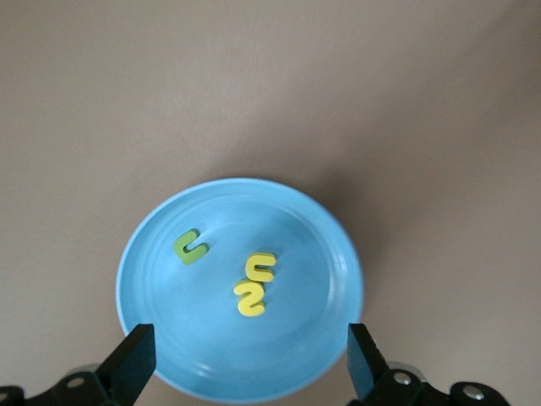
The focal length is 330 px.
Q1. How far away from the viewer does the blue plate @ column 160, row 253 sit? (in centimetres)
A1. 26.6 cm

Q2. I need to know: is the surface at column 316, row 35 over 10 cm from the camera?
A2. Yes

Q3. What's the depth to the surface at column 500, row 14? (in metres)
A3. 0.257 m

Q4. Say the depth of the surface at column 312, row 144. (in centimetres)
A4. 26.7 cm

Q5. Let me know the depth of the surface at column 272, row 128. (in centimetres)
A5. 26.3 cm

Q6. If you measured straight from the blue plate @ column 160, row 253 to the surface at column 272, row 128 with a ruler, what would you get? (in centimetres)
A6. 13.6 cm

